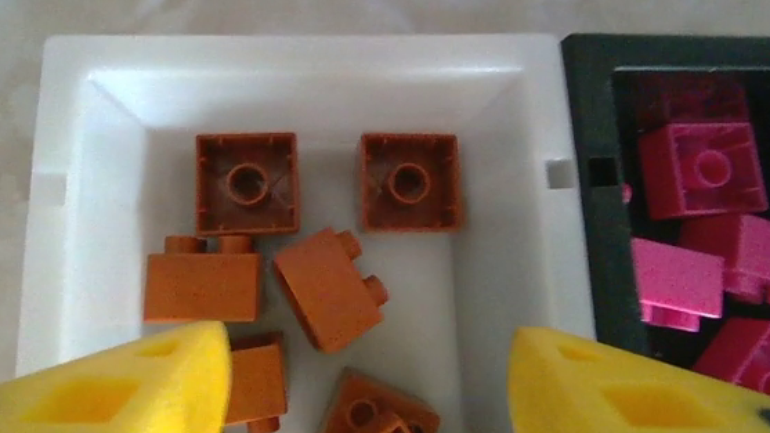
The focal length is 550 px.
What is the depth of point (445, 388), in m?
0.187
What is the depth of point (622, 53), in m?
0.133
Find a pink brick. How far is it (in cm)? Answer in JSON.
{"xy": [700, 169], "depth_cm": 18.9}
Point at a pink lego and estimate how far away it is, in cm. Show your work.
Pixel: (679, 280)
Edge pixels: (667, 326), (681, 249)
Apparent span = √((681 − 667)² + (326 − 249)²) = 78 px
Actual span ≈ 2.5 cm
Depth = focal length × actual span ÷ apparent span = 550 × 2.5 ÷ 78 = 17.6 cm
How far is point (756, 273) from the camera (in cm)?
17.2
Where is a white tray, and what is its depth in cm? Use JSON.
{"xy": [126, 101], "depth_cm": 13.6}
